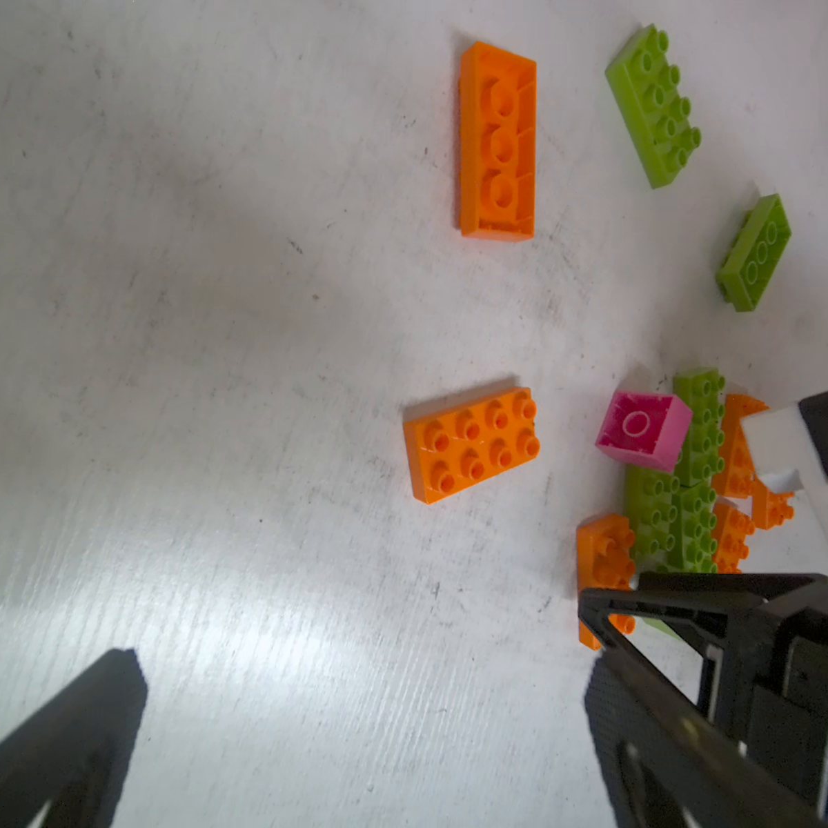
A gripper heading camera-right to come level with the lime green studded plastic brick at pixel (642, 79) halts here. Which error is this, overshot or stopped short?
Stopped short

Rotate the picture 90 degrees anticlockwise: which edge, bottom or top, is the lime green studded plastic brick at pixel (642, 79) now closer to?
Top

